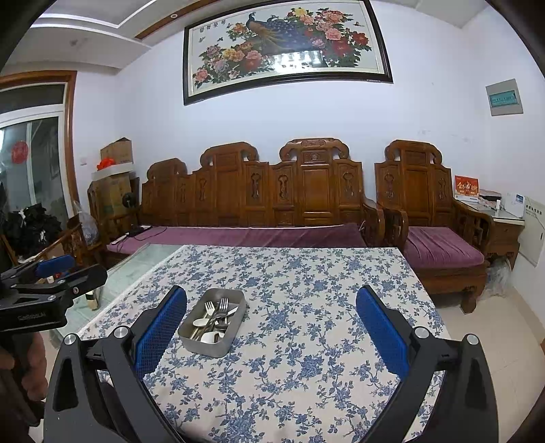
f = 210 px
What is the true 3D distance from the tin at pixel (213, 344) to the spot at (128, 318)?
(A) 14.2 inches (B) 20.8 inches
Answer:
(A)
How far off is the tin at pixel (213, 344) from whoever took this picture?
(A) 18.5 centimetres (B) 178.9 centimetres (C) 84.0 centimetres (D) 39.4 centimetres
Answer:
(D)
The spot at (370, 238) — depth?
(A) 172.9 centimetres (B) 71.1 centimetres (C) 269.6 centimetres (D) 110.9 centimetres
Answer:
(D)
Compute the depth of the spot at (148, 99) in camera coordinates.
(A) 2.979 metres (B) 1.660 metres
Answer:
(B)
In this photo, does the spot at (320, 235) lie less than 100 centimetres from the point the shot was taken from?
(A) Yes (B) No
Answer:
(B)
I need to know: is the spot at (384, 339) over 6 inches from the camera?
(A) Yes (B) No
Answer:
(B)
